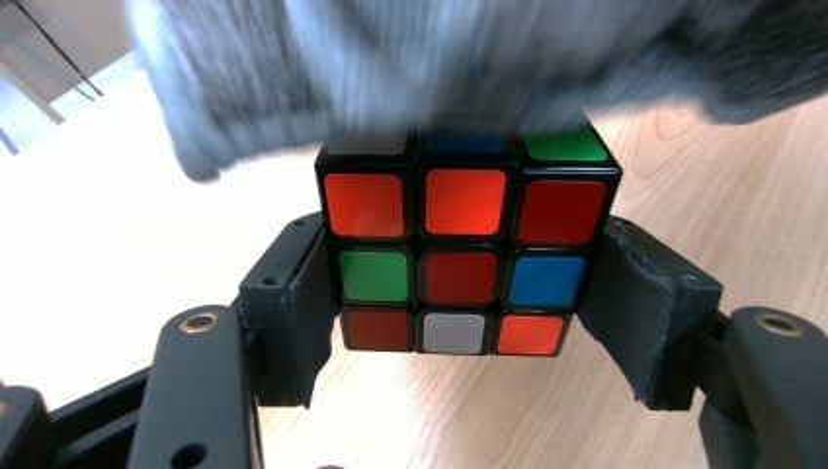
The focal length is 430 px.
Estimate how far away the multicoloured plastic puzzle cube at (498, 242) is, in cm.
8.8
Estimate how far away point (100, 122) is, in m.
0.38
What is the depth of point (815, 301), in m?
0.16
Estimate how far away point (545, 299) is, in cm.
9.2
